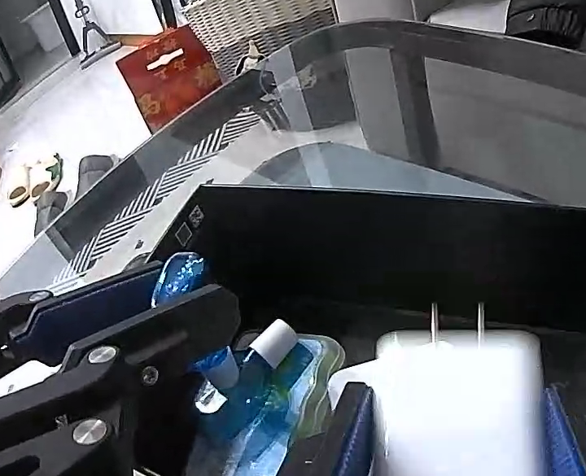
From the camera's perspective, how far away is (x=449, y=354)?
0.345 feet

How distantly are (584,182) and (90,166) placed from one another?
4.508ft

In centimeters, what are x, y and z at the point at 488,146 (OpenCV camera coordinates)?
(12.6, -6.3, 30.9)

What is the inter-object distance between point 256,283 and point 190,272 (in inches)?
3.48

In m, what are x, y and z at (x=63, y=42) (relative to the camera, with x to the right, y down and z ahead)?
(-1.562, -1.215, 2.806)

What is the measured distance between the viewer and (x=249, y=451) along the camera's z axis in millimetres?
178

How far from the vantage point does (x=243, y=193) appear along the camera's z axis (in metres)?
0.204

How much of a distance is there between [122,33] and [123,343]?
109.98 inches

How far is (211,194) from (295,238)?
0.136 feet

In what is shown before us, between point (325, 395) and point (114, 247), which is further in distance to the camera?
point (114, 247)

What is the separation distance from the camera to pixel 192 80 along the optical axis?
4.573 feet

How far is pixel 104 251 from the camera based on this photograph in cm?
36.4

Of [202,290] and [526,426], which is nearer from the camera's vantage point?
[526,426]

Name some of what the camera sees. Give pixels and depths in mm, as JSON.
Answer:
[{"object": "blurred white charger", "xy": [461, 428], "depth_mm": 94}, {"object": "black open box", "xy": [404, 233], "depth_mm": 178}]

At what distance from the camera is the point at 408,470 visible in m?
0.094

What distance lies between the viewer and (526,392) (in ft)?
0.310

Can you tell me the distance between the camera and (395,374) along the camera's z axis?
4.24 inches

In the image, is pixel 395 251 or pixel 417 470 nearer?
pixel 417 470
